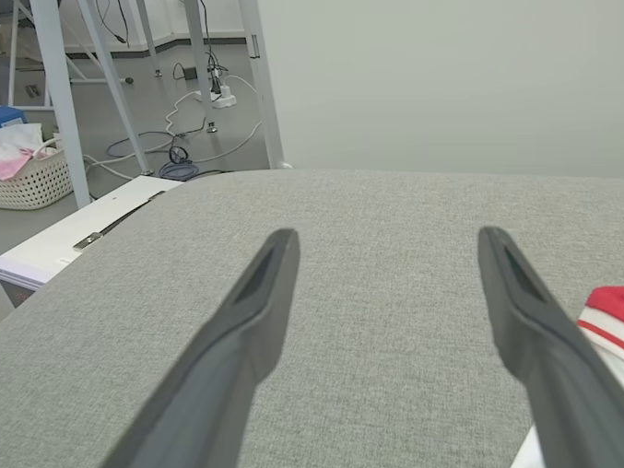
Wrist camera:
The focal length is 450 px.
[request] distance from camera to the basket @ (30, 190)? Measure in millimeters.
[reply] 1247 mm
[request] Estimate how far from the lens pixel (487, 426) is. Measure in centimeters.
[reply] 21.1 cm
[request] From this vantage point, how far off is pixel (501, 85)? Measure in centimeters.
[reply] 59.6 cm
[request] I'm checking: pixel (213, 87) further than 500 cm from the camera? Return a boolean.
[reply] false
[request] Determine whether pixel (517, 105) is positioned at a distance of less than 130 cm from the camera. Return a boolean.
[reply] true
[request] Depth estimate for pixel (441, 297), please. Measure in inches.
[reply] 11.2 in
